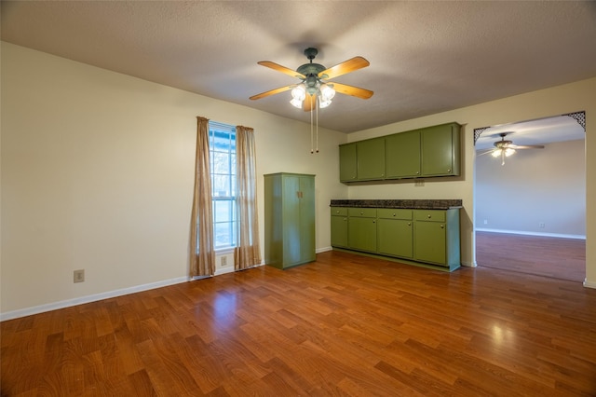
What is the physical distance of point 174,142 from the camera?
134 inches

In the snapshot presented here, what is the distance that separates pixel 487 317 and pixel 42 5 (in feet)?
14.9

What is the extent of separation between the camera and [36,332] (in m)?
2.18

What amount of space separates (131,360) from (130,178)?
2.06 metres

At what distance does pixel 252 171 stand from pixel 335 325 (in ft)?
8.57

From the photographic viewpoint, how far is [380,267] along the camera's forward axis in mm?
4055

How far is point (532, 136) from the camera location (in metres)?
5.95

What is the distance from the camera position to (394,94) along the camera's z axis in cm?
359

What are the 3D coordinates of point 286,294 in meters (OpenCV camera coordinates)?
(-0.14, 1.13, 2.98)

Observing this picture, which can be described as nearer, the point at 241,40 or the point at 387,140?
the point at 241,40

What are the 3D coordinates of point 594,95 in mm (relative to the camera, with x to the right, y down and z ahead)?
(3647, -1265, 3121)

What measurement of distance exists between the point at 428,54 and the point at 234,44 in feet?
6.33

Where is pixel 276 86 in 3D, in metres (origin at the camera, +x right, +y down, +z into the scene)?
(-0.28, -1.44, 3.26)

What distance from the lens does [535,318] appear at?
7.67 ft

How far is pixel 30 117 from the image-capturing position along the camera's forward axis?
251 centimetres

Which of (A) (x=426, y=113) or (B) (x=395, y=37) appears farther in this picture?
(A) (x=426, y=113)

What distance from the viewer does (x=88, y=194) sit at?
2816 millimetres

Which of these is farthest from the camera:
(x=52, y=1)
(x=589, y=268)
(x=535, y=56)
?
(x=589, y=268)

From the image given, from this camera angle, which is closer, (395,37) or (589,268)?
(395,37)

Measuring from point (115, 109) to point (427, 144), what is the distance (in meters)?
4.54

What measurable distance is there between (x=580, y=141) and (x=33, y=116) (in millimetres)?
10561

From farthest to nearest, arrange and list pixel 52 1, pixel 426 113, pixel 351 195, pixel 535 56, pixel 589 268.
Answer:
pixel 351 195, pixel 426 113, pixel 589 268, pixel 535 56, pixel 52 1

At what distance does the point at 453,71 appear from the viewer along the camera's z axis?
2.92m
